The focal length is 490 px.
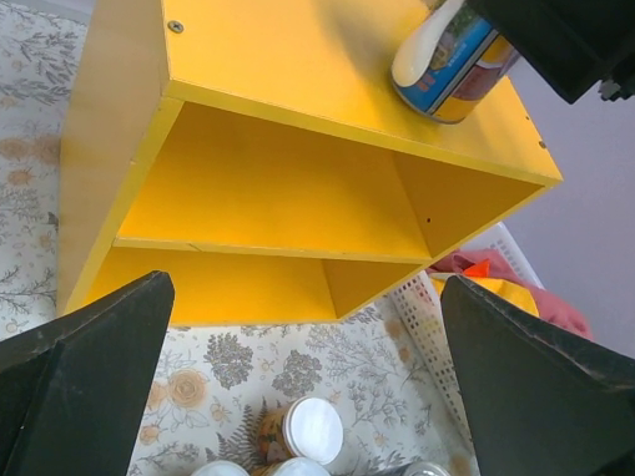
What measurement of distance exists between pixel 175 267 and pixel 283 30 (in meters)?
0.343

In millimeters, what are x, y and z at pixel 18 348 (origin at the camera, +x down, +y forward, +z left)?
(20, 89, 55)

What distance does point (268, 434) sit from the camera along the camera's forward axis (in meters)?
0.499

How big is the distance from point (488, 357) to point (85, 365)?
0.087m

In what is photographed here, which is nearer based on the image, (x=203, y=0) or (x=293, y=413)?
(x=203, y=0)

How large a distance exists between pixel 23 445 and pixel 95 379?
25mm

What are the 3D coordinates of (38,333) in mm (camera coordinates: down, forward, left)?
(19, 97, 56)

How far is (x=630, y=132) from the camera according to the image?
0.783 m

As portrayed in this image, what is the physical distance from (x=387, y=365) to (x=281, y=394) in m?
0.175

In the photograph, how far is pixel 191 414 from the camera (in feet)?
1.632

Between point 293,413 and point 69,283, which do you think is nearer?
point 69,283

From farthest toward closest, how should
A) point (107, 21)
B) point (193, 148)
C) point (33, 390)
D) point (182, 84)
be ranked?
point (193, 148), point (107, 21), point (182, 84), point (33, 390)

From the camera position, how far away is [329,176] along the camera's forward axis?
1.621 ft

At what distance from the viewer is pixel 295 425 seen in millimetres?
472

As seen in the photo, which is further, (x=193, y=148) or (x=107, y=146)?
(x=193, y=148)

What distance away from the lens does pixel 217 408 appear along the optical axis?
516mm

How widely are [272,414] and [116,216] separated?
29.9cm

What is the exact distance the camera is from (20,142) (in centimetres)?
53.6

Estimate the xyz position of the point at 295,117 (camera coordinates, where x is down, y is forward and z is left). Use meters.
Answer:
(-0.067, 0.267, 0.013)

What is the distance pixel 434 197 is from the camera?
520 mm

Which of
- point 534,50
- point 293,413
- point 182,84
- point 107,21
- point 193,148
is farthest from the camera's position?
point 293,413

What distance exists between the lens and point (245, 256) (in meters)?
0.615

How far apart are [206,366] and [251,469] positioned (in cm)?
11.5
